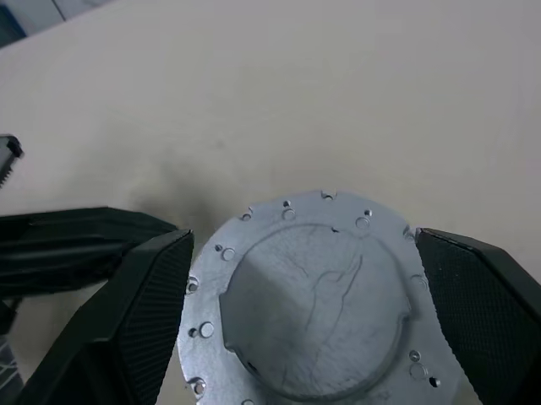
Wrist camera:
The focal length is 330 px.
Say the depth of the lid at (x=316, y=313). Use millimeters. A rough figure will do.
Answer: I'd estimate 95 millimeters.
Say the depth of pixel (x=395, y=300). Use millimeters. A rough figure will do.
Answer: I'd estimate 94 millimeters.
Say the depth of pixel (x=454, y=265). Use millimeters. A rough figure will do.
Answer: I'd estimate 81 millimeters.
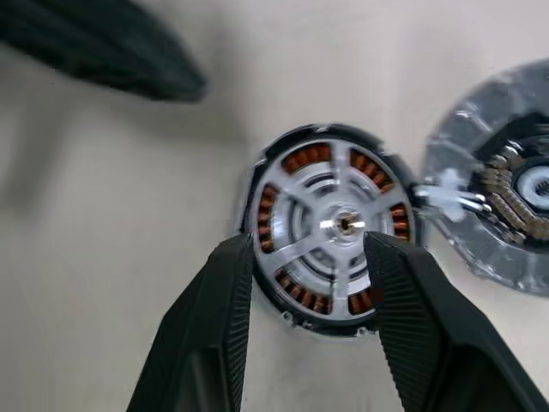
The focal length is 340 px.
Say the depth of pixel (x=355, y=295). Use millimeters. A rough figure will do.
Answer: I'd estimate 137 millimeters.
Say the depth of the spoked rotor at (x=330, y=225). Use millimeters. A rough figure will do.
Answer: I'd estimate 140 millimeters.
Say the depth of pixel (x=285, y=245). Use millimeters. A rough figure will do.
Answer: I'd estimate 135 millimeters.
